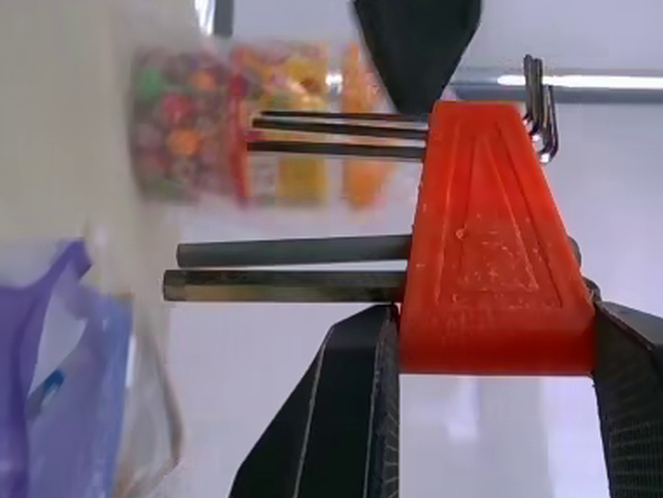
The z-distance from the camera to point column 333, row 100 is 51.5cm.
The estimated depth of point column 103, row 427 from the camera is 26.1cm.
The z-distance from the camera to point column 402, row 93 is 13.0cm.
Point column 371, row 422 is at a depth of 6.9cm.
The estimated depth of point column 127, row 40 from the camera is 53.0cm.
